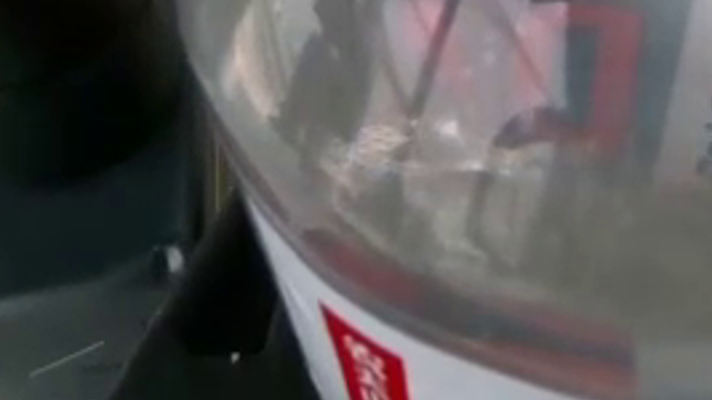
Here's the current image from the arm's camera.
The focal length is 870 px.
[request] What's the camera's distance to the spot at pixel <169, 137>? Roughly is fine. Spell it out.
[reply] Eleven centimetres.
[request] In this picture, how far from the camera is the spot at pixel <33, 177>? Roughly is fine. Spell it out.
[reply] Eleven centimetres.
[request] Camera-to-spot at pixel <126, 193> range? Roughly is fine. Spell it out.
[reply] Ten centimetres.
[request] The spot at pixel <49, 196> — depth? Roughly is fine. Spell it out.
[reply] Eleven centimetres.
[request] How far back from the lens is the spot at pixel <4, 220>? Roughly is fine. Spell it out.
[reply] Ten centimetres.
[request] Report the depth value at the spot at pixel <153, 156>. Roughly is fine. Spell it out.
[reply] Eleven centimetres.
